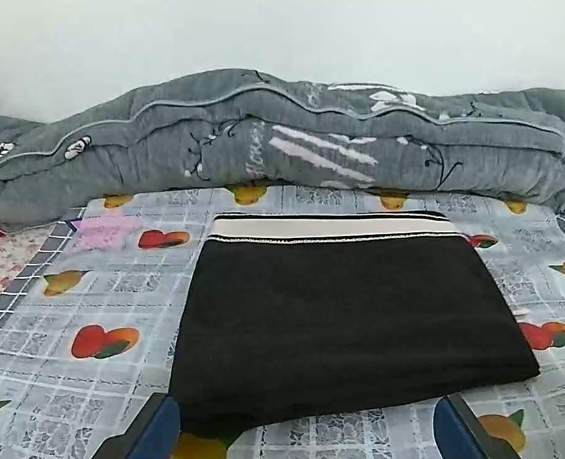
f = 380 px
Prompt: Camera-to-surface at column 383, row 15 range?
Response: 0.800 meters.

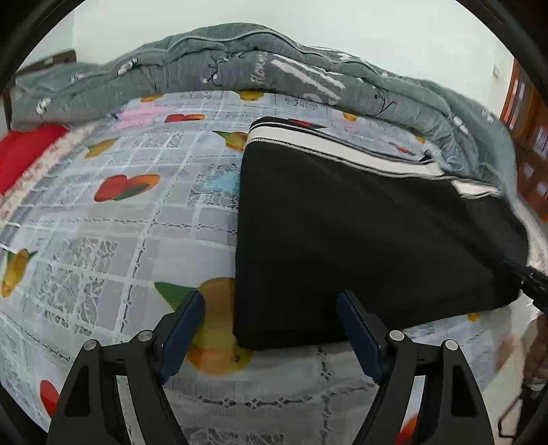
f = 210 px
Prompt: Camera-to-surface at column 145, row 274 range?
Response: 0.123 meters.

